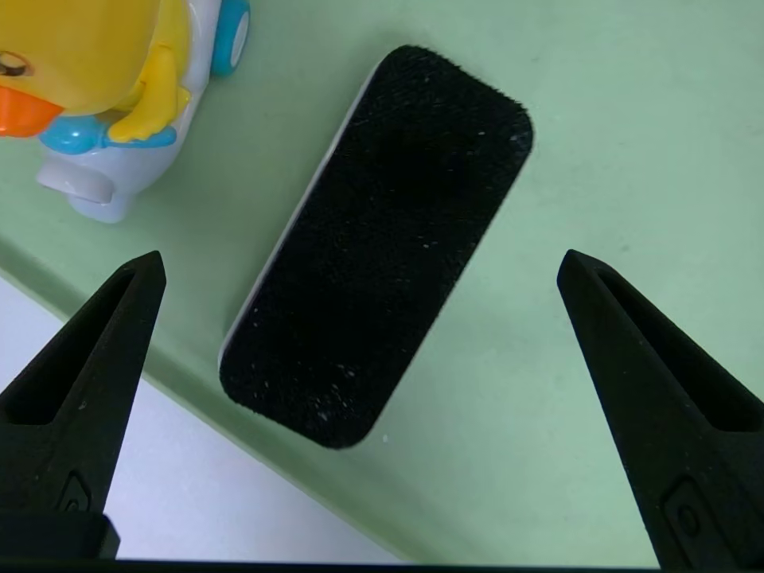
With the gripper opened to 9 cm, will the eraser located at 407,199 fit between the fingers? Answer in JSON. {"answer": true}
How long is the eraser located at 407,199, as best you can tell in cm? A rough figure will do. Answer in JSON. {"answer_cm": 12}
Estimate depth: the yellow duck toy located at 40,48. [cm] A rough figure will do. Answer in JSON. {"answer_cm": 8}
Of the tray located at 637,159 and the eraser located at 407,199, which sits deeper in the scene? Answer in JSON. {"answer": "tray"}
